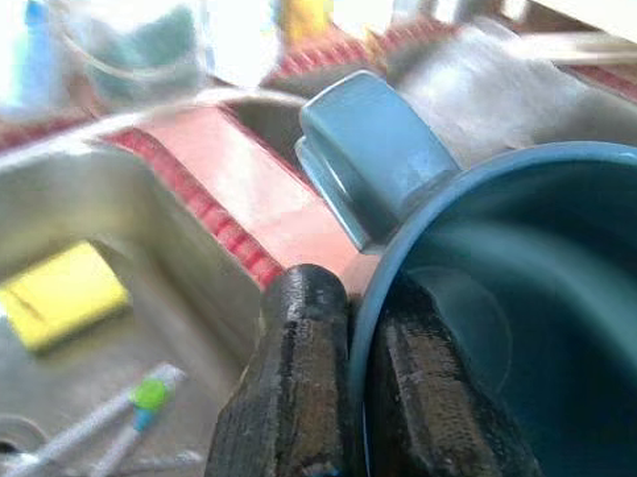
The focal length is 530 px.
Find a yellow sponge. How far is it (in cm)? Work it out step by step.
Position in the image: (61, 294)
Endpoints: (43, 261), (80, 331)
Span in the image = √((80 - 43)² + (331 - 261)²) = 79 px
True span ≈ 7.1 cm
Depth = focal length × true span / span in the image = 530 × 7.1 / 79 = 47.6 cm
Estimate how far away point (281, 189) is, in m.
0.39
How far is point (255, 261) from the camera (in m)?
0.34
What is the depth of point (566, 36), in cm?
59.7
